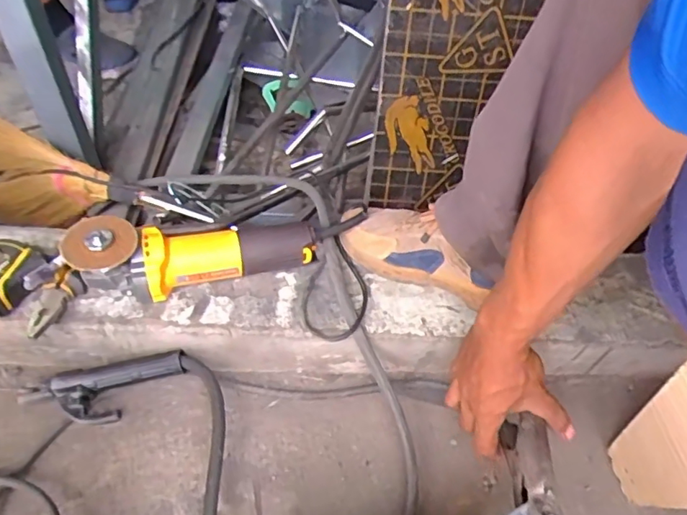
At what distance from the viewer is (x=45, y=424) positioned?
0.64 metres

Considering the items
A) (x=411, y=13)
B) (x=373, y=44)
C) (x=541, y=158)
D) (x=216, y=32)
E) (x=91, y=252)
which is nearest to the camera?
(x=541, y=158)

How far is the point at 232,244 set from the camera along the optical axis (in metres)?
0.64

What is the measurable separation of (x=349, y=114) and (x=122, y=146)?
461 millimetres

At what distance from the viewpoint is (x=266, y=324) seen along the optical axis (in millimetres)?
638

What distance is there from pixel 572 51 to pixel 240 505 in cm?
55.2

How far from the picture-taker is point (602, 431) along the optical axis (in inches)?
27.16

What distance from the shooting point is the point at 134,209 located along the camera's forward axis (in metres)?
0.92

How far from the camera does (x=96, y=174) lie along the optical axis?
842mm

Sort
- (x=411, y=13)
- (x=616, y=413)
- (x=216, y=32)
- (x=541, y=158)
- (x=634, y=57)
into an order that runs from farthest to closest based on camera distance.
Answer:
1. (x=216, y=32)
2. (x=616, y=413)
3. (x=411, y=13)
4. (x=541, y=158)
5. (x=634, y=57)

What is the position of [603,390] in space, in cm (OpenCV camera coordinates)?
(34.0, 17.4, 71.0)

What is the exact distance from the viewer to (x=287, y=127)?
4.394ft

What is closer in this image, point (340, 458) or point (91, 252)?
point (91, 252)

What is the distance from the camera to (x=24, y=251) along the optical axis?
62.2 cm

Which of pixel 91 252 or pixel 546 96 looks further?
pixel 91 252

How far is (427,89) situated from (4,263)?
1.758 feet

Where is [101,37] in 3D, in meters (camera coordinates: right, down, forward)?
(-0.630, -0.574, 1.416)

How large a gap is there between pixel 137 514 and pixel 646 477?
0.55 metres

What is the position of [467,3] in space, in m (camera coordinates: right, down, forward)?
(0.139, -0.287, 0.613)

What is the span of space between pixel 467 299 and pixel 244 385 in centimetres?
29.3

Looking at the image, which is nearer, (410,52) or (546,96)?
(546,96)

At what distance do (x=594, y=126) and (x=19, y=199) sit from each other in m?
0.90

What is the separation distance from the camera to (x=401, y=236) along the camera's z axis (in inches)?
26.00
